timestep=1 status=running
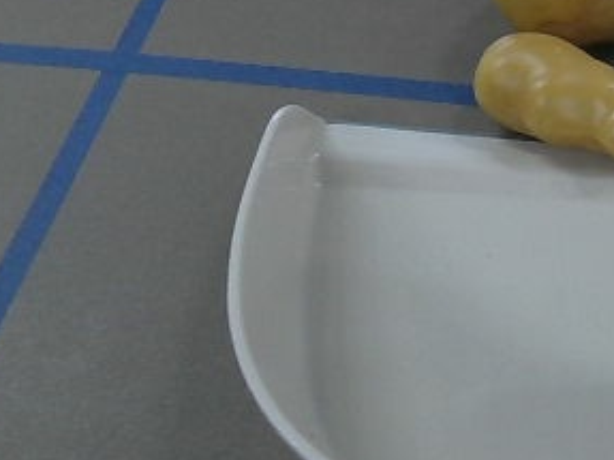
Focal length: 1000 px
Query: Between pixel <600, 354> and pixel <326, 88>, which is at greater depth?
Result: pixel <326, 88>
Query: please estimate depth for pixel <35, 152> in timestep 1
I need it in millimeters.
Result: 363
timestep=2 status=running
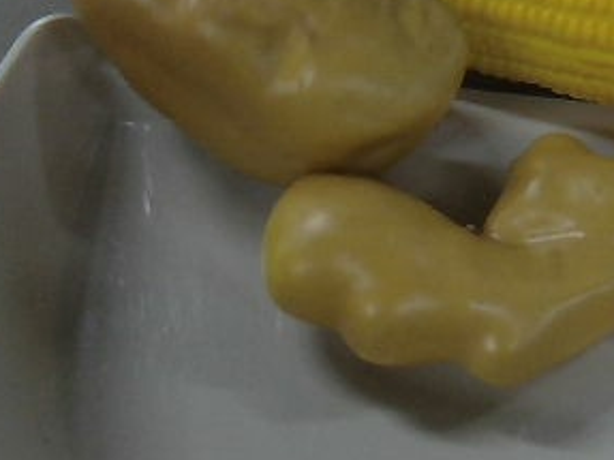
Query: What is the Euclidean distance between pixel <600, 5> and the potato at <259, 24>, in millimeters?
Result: 76
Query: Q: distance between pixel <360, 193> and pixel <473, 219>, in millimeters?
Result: 48
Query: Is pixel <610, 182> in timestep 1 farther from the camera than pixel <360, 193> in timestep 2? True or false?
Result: true
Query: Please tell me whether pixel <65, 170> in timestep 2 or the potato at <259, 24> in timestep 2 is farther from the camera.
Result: pixel <65, 170> in timestep 2
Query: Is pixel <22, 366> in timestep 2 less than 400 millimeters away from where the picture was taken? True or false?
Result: true
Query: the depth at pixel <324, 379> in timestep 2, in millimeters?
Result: 228
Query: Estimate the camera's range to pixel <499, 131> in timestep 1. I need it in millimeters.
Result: 339
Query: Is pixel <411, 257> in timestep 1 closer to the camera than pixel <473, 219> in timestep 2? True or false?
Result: false
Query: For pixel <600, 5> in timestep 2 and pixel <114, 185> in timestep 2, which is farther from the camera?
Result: pixel <114, 185> in timestep 2
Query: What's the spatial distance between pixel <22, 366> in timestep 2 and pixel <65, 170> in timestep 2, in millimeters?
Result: 53
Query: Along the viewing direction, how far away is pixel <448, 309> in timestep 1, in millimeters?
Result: 299
